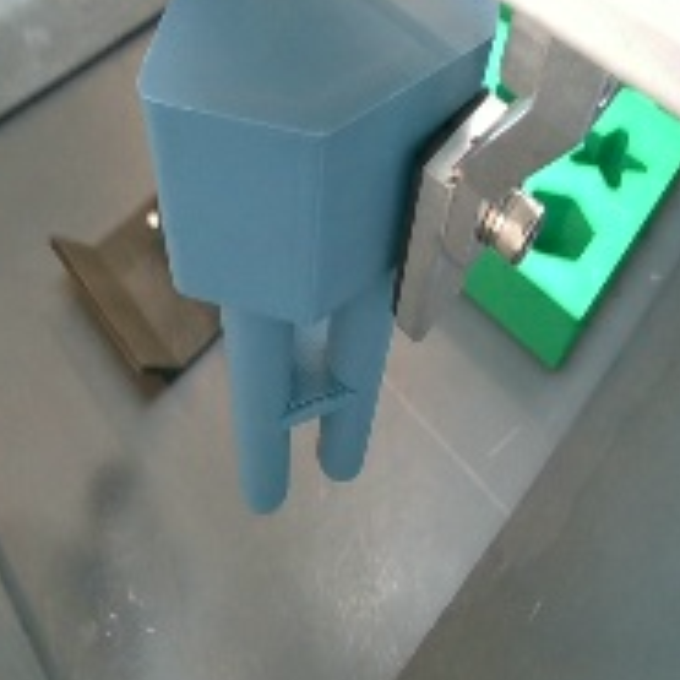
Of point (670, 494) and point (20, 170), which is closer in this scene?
point (670, 494)

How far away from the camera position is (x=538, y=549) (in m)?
0.333

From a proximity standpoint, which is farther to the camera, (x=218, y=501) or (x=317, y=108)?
(x=218, y=501)

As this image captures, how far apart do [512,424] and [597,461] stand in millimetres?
58

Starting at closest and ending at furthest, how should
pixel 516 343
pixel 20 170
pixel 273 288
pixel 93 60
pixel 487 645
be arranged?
1. pixel 273 288
2. pixel 487 645
3. pixel 516 343
4. pixel 20 170
5. pixel 93 60

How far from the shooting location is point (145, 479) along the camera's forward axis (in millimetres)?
372

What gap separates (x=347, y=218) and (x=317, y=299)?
0.017 m

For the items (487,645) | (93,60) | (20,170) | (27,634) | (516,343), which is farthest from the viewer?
(93,60)

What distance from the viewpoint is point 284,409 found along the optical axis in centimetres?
18.0

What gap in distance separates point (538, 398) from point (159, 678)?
10.96 inches

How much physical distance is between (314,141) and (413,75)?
2.2 centimetres

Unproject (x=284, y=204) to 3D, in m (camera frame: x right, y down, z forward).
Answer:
(-0.010, -0.019, 0.107)

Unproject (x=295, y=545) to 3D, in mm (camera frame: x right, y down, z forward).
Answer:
(-28, 95, 359)

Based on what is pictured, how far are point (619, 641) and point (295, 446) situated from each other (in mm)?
199

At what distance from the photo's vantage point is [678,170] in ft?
1.494

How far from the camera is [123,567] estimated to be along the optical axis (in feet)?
1.141

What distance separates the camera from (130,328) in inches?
15.33

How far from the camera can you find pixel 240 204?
0.359ft

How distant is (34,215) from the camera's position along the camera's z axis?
46.5cm

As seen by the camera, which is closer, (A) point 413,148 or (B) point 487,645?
(A) point 413,148

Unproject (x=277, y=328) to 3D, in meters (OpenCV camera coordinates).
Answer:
(-0.016, -0.002, 0.150)

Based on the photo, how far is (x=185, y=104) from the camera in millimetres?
98

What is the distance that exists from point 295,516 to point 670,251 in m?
0.335
